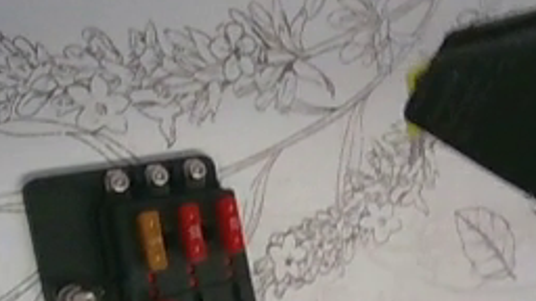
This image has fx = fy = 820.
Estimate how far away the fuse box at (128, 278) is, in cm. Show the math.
Physical size: about 6.9 cm
Edges: (45, 293), (245, 258)
Size in the image = sqrt((245 - 45)^2 + (293 - 258)^2) = 203 px
Depth = focal length * physical size / size in the image = 820 * 6.9 / 203 = 27.9 cm
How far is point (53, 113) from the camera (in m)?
0.281
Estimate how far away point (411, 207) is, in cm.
37.5
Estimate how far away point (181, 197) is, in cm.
28.9
